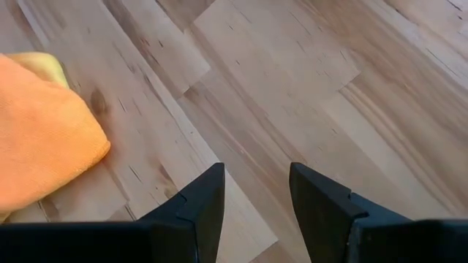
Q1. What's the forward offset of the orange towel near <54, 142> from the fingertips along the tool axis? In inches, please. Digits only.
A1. 3.6

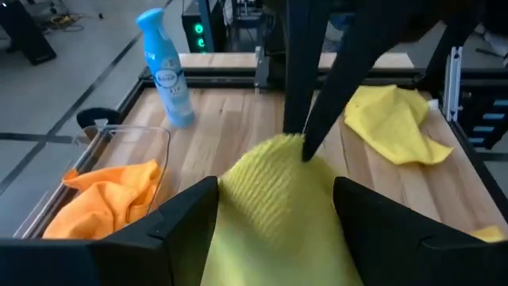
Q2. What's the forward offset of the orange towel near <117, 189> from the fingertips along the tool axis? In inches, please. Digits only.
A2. 9.7

